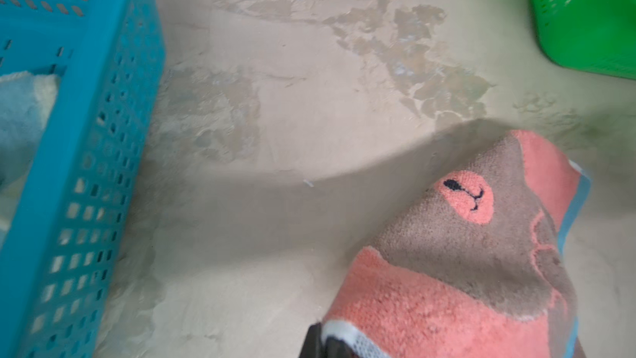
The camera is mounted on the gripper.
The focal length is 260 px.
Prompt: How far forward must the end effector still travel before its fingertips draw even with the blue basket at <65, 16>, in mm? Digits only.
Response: 165

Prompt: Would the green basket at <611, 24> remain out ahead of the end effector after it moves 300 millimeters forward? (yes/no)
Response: No.

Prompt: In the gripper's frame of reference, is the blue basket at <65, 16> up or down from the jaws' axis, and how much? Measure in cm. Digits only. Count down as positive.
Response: -9.5

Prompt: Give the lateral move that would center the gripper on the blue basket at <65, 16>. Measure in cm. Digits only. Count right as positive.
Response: -19.7

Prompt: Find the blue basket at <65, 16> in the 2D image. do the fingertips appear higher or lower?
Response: Lower.

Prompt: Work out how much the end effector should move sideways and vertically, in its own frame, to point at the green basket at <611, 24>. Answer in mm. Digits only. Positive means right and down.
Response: (244, -89)

